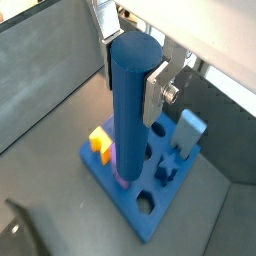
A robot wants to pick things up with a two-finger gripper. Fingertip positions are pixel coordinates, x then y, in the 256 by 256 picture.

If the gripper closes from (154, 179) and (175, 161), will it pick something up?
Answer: Yes

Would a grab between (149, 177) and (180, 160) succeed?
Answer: No

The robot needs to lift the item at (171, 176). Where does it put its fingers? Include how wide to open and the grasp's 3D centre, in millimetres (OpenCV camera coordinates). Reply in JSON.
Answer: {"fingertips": [[153, 159], [177, 181]], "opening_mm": 64, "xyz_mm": [95, 75, 365]}

